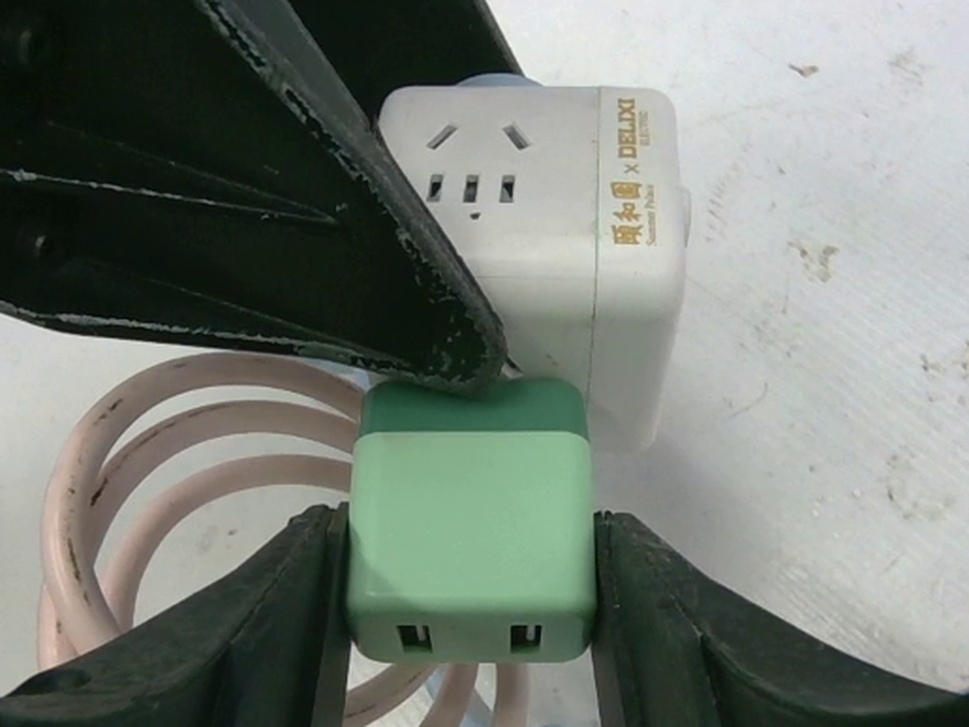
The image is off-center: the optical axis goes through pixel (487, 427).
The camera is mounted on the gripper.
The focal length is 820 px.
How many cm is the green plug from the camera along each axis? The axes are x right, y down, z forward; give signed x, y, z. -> (-0.3, 2.5, 12.4)
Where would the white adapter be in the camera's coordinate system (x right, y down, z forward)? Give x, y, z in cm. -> (0.9, -4.5, 14.2)
